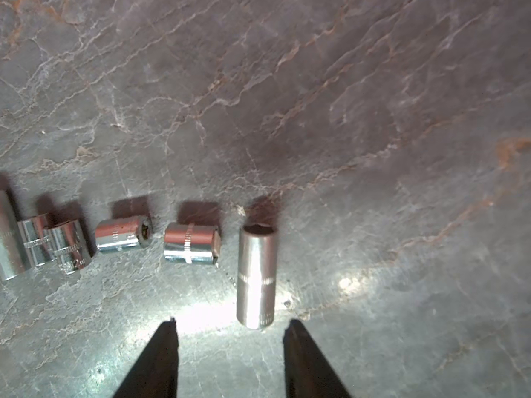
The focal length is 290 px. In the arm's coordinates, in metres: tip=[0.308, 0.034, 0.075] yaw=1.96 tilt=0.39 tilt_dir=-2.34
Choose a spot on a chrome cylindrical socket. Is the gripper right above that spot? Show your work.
Chrome cylindrical socket: at (258, 236)
Where the gripper would land: (244, 277)
Offset right in the picture ≈ 0.007 m
Offset up in the picture ≈ 0.020 m
Picture right, in the arm's axes = (cos(yaw), sin(yaw)) = (cos(1.96), sin(1.96)) = (-0.379, 0.925)
Picture up, in the arm's axes = (-sin(yaw), cos(yaw)) = (-0.925, -0.379)
Move = offset right × picture right + offset up × picture up = 0.007 × (-0.379, 0.925) + 0.020 × (-0.925, -0.379) = (-0.021, -0.001) m
New position = tip + move = (0.308, 0.034) + (-0.021, -0.001) = (0.287, 0.033) m
Distance to move = √((-0.021)² + (-0.001)²) = 0.021 m
Lined up (within 0.02 m)? 0.021 ≥ 0.02, so no
